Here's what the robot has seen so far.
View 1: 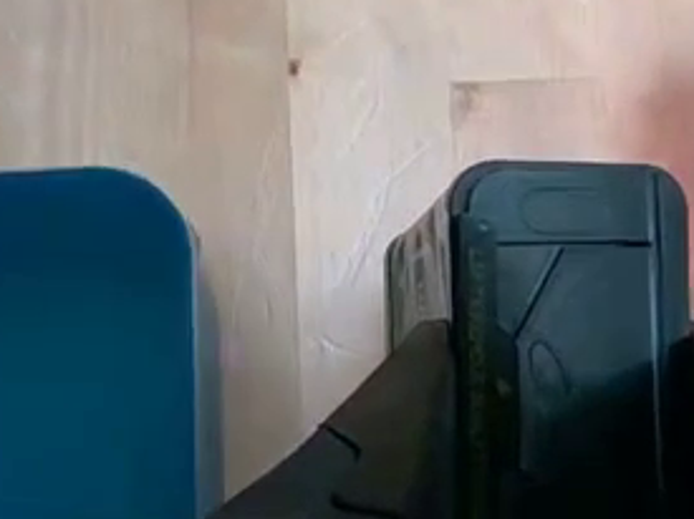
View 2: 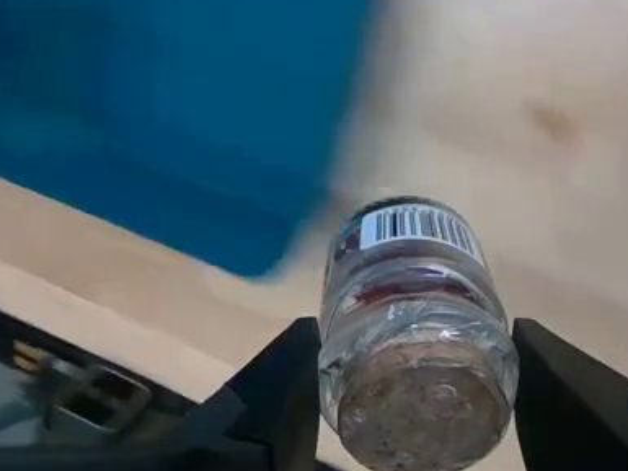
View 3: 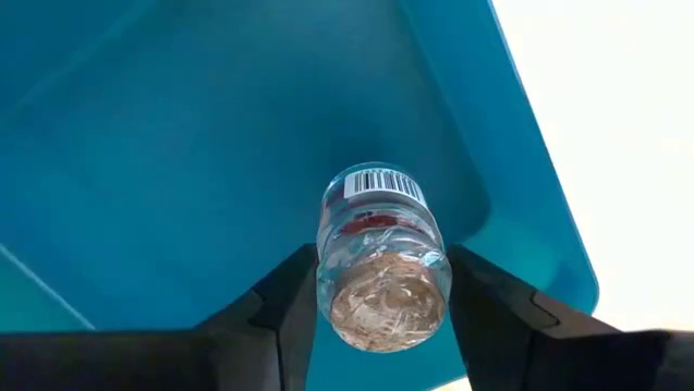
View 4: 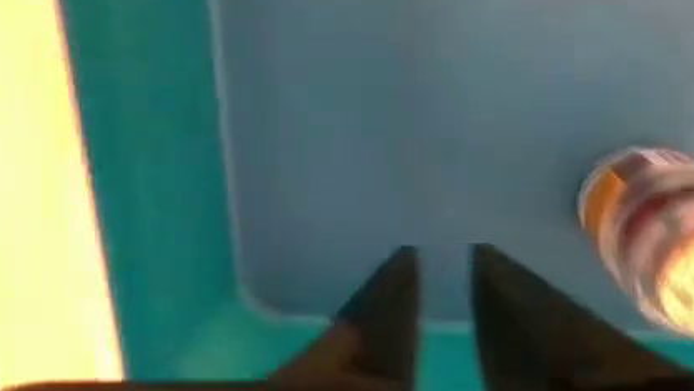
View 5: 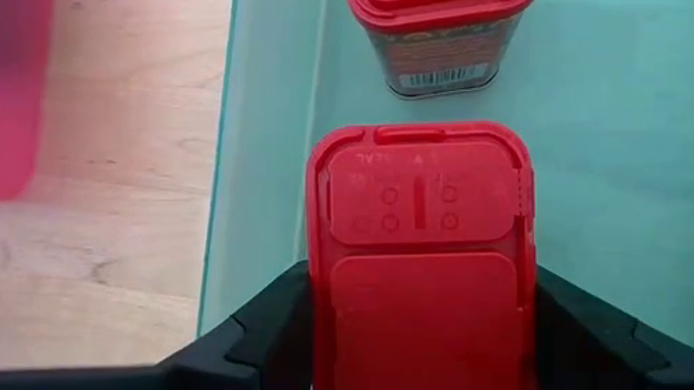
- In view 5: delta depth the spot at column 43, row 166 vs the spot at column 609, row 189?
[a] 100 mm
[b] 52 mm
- [b] 52 mm
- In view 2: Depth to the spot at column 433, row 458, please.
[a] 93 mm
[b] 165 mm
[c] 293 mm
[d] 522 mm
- [a] 93 mm
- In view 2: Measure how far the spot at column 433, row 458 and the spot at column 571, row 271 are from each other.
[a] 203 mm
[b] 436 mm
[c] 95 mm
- [a] 203 mm
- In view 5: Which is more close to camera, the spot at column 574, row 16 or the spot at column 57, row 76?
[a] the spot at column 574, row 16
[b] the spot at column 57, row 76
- [a] the spot at column 574, row 16
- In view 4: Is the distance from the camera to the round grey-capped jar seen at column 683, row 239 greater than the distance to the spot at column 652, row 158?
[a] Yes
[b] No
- [b] No
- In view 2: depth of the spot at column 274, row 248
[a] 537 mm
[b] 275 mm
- [b] 275 mm
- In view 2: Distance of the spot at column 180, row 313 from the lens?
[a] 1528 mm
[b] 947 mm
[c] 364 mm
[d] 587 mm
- [c] 364 mm
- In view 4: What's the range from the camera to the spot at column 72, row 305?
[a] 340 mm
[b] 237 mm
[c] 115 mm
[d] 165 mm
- [b] 237 mm
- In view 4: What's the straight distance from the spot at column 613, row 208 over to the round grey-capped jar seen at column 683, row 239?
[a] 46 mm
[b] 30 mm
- [b] 30 mm
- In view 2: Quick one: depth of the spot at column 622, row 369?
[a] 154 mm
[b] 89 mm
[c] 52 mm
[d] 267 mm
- [d] 267 mm
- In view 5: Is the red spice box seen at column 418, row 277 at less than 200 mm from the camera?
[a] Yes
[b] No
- [a] Yes
